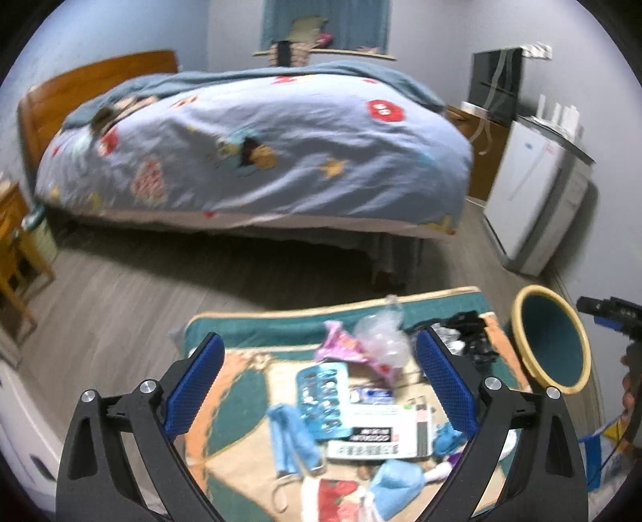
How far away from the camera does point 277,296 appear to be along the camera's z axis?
2.251ft

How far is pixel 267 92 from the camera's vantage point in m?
0.473

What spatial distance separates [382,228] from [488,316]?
27.0cm

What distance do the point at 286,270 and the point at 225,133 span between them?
440 mm

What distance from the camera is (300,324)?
350 mm

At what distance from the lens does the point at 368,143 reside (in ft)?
1.382

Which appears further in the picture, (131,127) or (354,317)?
(131,127)

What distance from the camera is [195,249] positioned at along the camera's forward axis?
0.805 metres

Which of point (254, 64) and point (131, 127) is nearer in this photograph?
point (131, 127)

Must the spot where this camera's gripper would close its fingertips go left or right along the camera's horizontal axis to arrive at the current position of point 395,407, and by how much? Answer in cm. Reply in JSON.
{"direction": "right", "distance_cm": 9.2}

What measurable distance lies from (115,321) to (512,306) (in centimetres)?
134.3

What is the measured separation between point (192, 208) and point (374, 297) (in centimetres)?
56.3

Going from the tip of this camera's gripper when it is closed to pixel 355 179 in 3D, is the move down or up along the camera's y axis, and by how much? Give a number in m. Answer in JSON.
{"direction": "up", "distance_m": 0.198}

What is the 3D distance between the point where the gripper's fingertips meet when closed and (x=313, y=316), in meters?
0.239

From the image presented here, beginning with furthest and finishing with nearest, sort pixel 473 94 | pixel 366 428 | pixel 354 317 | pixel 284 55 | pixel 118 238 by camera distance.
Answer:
pixel 284 55
pixel 473 94
pixel 118 238
pixel 354 317
pixel 366 428

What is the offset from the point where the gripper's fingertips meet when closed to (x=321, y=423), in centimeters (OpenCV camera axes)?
(0.0, 14.8, 11.3)

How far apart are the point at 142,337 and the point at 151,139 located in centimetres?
56.2

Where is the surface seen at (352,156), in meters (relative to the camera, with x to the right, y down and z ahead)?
(0.059, -0.208, 0.441)

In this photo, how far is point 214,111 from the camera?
47.8 centimetres

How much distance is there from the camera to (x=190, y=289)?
680 mm

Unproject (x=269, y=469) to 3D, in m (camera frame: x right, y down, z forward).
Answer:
(-0.060, 0.236, 0.209)

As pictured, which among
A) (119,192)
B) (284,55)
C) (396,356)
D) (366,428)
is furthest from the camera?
(284,55)

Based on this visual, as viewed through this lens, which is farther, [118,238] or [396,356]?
[118,238]

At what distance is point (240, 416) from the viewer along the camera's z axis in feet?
0.836

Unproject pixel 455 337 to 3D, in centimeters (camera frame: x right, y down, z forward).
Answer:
(19.5, 10.5, 31.1)

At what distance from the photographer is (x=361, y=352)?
0.984ft

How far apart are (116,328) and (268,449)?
25.38 inches
